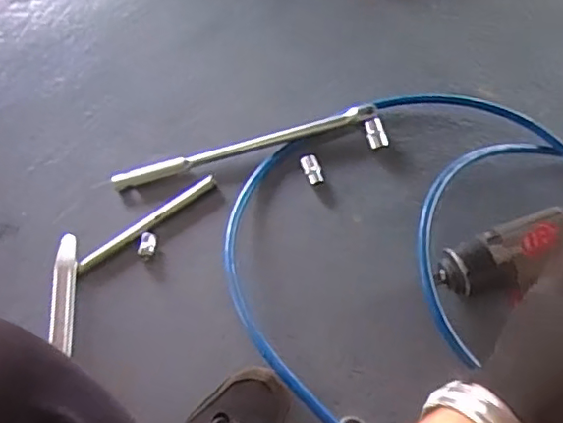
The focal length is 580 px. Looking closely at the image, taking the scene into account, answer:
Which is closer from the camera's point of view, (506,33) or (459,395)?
(459,395)

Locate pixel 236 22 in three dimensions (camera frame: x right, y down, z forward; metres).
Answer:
(-0.065, -0.273, 0.840)

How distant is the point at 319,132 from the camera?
77.4 centimetres

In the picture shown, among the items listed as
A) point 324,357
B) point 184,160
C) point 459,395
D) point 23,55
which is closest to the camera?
point 459,395

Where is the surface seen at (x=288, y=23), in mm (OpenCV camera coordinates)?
(10, -275, 851)

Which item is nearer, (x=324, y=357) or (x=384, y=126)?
(x=324, y=357)

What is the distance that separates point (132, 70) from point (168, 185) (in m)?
0.183

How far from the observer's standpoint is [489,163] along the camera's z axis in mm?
774

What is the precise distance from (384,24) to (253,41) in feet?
0.655

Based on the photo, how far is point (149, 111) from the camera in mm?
804

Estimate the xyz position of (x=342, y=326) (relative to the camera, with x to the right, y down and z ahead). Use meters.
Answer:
(0.072, 0.136, 0.691)

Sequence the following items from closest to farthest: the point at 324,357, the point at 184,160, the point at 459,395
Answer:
the point at 459,395
the point at 324,357
the point at 184,160

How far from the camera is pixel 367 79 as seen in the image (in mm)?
832

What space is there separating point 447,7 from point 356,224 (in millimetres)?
380

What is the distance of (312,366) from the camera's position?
668 mm

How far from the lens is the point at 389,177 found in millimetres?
758

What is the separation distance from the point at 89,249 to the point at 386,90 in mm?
456

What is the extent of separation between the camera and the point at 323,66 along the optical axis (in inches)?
32.78

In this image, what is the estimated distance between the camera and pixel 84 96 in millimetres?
803

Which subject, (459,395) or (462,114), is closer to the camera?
(459,395)

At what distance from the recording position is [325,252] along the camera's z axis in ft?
2.359

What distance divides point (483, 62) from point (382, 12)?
0.549ft

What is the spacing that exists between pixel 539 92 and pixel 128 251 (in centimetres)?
59.8
